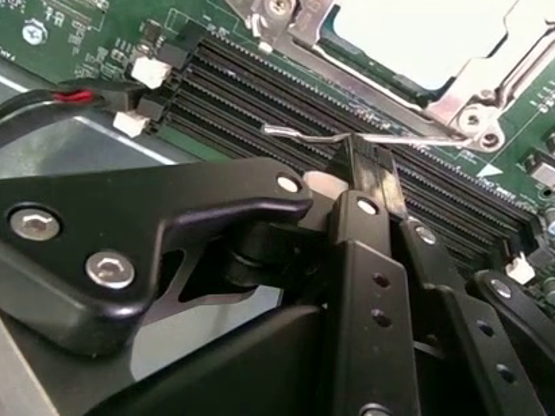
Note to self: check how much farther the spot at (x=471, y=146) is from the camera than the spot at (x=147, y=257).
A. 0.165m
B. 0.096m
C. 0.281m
B.
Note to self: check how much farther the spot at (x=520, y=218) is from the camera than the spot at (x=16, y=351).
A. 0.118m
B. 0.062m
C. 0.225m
A.
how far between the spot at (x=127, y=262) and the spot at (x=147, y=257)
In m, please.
0.003m
